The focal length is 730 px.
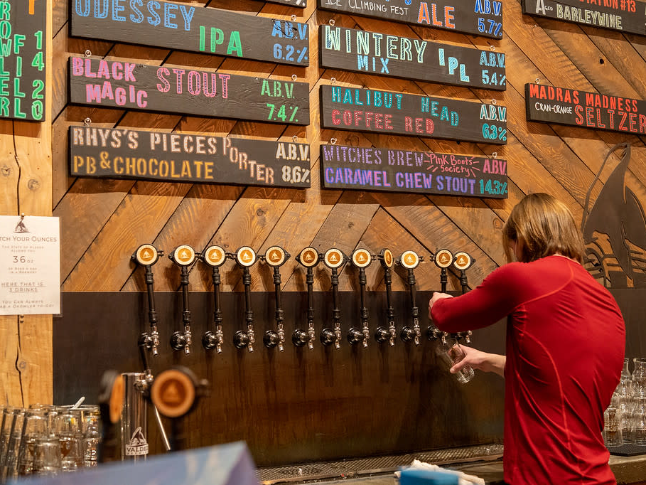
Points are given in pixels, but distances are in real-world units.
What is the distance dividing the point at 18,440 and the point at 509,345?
151 centimetres

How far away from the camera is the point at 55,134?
2677 millimetres

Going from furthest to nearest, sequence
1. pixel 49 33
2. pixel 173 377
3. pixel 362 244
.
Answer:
pixel 362 244
pixel 49 33
pixel 173 377

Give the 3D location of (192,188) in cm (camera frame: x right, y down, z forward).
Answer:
(-51, -21, 290)

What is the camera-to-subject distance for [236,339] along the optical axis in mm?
2812

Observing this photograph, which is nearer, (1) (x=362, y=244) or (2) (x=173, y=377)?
(2) (x=173, y=377)

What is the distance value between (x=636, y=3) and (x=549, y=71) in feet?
2.53

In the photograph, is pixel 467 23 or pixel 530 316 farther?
pixel 467 23

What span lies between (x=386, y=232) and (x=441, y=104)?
68 cm

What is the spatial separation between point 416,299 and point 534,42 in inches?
59.9

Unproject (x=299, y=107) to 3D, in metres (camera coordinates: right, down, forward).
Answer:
(-0.10, -0.57, 3.11)

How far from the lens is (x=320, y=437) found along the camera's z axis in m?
2.99

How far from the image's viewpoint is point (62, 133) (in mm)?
2691

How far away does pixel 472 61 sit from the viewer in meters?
3.51

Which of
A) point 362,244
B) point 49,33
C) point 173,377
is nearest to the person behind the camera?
point 173,377

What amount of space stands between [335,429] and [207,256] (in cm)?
90

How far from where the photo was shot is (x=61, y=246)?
264 centimetres

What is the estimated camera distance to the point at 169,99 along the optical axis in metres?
2.86

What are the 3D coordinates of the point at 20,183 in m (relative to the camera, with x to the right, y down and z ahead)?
(-1.06, -0.21, 2.58)

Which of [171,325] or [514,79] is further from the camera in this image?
[514,79]

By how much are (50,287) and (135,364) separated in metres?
0.41

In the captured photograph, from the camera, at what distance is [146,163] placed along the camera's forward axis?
9.14 feet

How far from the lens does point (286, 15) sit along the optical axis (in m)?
3.14
